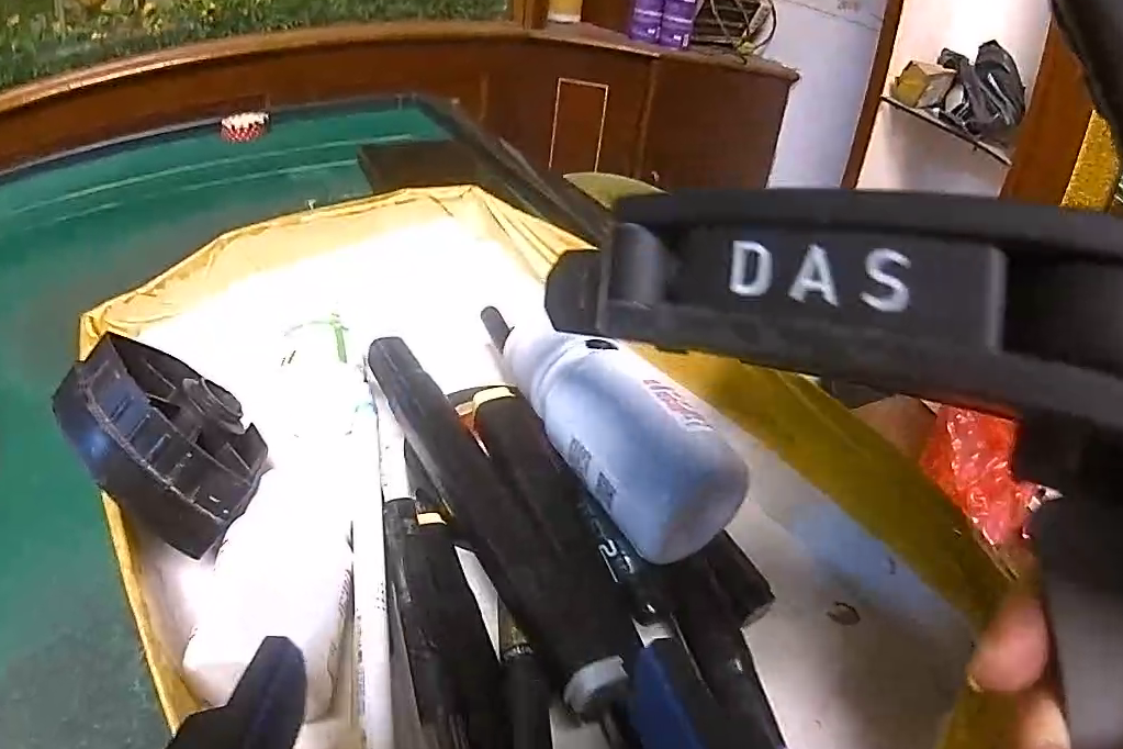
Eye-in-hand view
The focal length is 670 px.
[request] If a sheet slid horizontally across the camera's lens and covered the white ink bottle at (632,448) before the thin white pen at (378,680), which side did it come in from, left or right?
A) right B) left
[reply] A) right
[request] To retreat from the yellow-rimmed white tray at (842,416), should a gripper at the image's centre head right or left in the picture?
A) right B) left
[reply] B) left
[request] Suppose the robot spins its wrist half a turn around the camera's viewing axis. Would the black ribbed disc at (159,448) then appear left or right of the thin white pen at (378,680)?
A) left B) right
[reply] B) right
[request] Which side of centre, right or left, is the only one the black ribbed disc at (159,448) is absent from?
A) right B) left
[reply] A) right
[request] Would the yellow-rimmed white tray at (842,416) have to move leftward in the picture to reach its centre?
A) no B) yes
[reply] B) yes
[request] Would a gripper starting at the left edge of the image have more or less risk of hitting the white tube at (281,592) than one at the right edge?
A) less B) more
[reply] B) more
